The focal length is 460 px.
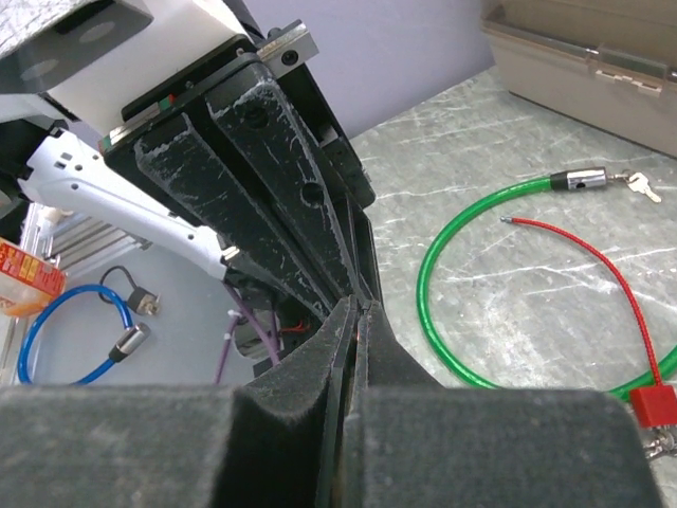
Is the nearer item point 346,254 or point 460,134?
point 346,254

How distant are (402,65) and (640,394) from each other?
1.766 feet

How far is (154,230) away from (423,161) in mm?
357

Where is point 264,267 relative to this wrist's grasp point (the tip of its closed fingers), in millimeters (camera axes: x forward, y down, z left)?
(25, -13, 34)

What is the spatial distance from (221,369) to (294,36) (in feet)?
1.634

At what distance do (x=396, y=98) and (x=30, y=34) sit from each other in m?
0.666

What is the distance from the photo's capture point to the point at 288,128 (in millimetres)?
151

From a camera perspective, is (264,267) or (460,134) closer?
(264,267)

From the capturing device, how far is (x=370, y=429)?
0.032m

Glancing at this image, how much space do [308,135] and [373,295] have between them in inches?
3.07

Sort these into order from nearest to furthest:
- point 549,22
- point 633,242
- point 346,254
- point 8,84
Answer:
point 8,84, point 346,254, point 633,242, point 549,22

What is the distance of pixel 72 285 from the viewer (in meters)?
0.821

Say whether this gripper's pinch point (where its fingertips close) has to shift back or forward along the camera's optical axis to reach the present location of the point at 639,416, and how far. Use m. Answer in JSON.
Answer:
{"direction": "forward", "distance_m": 0.205}

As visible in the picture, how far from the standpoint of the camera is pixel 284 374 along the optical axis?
0.283 feet

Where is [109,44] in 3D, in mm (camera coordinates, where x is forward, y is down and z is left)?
(134, -59, 64)

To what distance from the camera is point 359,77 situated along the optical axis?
2.247 feet

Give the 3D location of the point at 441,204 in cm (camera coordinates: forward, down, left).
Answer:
(57.7, -6.3, -13.2)

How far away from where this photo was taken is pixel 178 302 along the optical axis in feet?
2.249

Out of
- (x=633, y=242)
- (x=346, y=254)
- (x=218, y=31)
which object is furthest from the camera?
(x=633, y=242)

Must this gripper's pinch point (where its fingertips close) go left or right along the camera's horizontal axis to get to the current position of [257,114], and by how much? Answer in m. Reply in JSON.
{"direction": "left", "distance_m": 0.033}

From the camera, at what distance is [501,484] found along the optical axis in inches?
1.12

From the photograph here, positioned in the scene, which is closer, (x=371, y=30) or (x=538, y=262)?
(x=538, y=262)

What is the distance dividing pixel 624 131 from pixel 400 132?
11.86 inches

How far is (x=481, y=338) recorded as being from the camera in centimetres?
46.5

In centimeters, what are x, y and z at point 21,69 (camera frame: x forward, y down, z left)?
(11.8, -4.5, 7.7)

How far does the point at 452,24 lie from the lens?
64.8cm

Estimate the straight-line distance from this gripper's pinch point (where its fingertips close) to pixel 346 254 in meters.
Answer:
0.031
